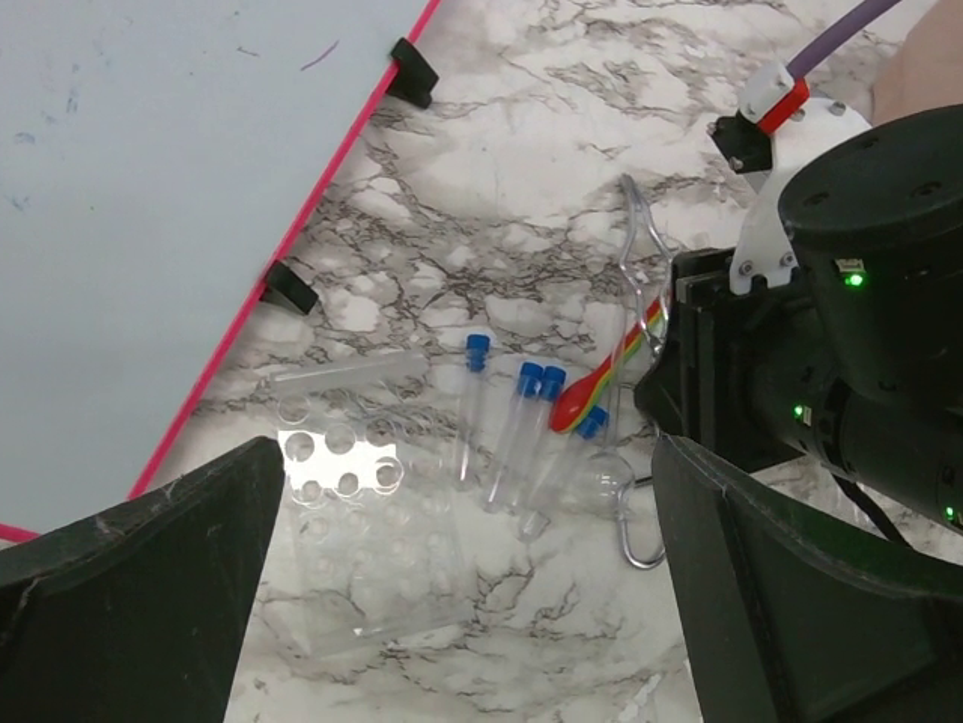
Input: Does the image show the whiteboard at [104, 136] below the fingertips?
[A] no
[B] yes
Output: [A]
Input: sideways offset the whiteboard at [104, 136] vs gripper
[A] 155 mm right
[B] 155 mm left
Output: [B]
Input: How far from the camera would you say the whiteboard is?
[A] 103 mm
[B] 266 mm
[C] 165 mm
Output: [B]
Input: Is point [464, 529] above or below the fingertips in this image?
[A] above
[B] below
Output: [B]
